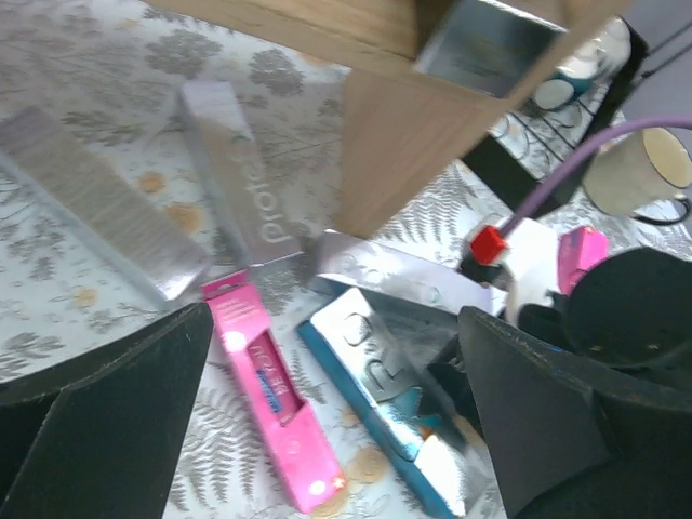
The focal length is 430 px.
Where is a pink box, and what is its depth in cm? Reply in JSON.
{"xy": [308, 469], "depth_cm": 28.6}
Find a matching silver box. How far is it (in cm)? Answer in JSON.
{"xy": [249, 210], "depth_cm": 32.9}
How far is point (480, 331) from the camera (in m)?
0.13
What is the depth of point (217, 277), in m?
0.34
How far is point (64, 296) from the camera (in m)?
0.30
